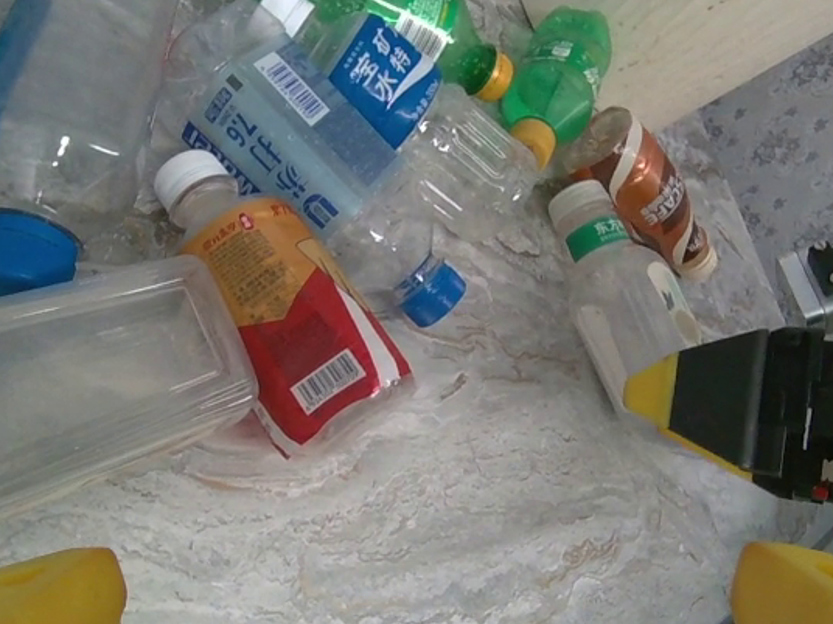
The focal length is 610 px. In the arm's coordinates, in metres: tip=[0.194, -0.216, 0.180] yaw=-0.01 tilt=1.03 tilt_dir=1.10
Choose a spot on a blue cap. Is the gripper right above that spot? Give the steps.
Blue cap: at (16, 253)
Going straight down, the gripper lands at: (149, 605)
Gap right in the picture ≈ -0.068 m
Gap up in the picture ≈ 0.099 m
Picture right, in the arm's axes = (cos(yaw), sin(yaw)) = (cos(-0.01), sin(-0.01)) = (1.000, -0.010)
Picture up, in the arm's axes = (-sin(yaw), cos(yaw)) = (0.010, 1.000)
Move = gap right * picture right + gap up * picture up = -0.068 * (1.000, -0.010) + 0.099 * (0.010, 1.000) = (-0.067, 0.100) m
Target = tip + move = (0.194, -0.216) + (-0.067, 0.100) = (0.127, -0.116) m
Distance to move = sqrt((-0.067)^2 + 0.100^2) = 0.120 m
Lined up (within 0.02 m)? 0.120 >= 0.02, so no
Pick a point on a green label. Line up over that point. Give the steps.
Green label: at (606, 230)
Going straight down, the gripper lands at: (149, 605)
Gap right in the picture ≈ 0.242 m
Gap up in the picture ≈ 0.238 m
Picture right, in the arm's axes = (cos(yaw), sin(yaw)) = (cos(-0.01), sin(-0.01)) = (1.000, -0.010)
Picture up, in the arm's axes = (-sin(yaw), cos(yaw)) = (0.010, 1.000)
Move = gap right * picture right + gap up * picture up = 0.242 * (1.000, -0.010) + 0.238 * (0.010, 1.000) = (0.244, 0.236) m
Target = tip + move = (0.194, -0.216) + (0.244, 0.236) = (0.438, 0.020) m
Distance to move = sqrt(0.244^2 + 0.236^2) = 0.339 m
Already lined up (within 0.02 m)? 0.339 >= 0.02, so no
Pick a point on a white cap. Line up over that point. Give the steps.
White cap: at (193, 165)
Going straight down, the gripper lands at: (149, 605)
Gap right in the picture ≈ -0.021 m (measured parallel to the ground, though from here the point appears right of the landing spot)
Gap up in the picture ≈ 0.165 m
Picture right, in the arm's axes = (cos(yaw), sin(yaw)) = (cos(-0.01), sin(-0.01)) = (1.000, -0.010)
Picture up, in the arm's axes = (-sin(yaw), cos(yaw)) = (0.010, 1.000)
Move = gap right * picture right + gap up * picture up = -0.021 * (1.000, -0.010) + 0.165 * (0.010, 1.000) = (-0.019, 0.165) m
Target = tip + move = (0.194, -0.216) + (-0.019, 0.165) = (0.175, -0.051) m
Distance to move = sqrt((-0.019)^2 + 0.165^2) = 0.166 m
Already lined up (within 0.02 m)? 0.166 >= 0.02, so no
